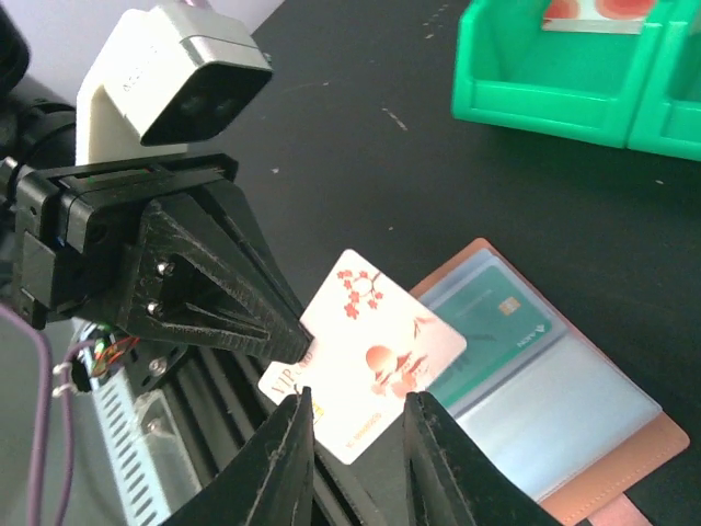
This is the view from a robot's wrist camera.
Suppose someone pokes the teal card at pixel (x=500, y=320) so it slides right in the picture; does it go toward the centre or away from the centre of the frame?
away from the centre
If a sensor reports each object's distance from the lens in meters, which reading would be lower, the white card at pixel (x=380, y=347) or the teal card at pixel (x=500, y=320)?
the white card
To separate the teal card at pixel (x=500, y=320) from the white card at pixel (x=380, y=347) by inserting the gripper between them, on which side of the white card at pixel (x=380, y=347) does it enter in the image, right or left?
right
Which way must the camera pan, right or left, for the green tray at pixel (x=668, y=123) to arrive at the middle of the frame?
right
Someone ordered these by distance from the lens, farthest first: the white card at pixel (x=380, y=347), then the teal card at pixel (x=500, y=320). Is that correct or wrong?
wrong
